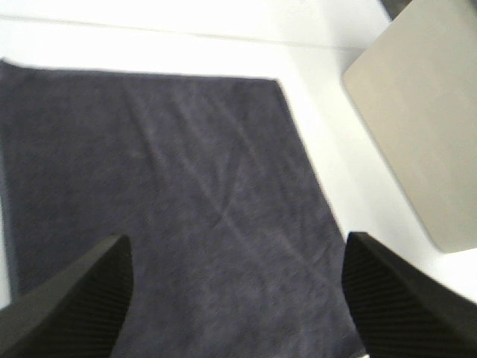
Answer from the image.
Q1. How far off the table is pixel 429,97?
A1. 3.5 in

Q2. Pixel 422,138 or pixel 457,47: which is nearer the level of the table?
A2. pixel 422,138

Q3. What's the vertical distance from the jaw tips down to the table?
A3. 7.9 in

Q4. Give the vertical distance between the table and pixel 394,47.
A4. 3.3 in

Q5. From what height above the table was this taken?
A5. 12.0 in

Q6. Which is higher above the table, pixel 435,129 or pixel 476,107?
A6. pixel 476,107

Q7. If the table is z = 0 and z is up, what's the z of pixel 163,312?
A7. 0.0 in

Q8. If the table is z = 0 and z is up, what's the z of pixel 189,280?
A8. 0.0 in

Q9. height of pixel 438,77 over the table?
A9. 4.4 in

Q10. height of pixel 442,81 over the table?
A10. 4.5 in

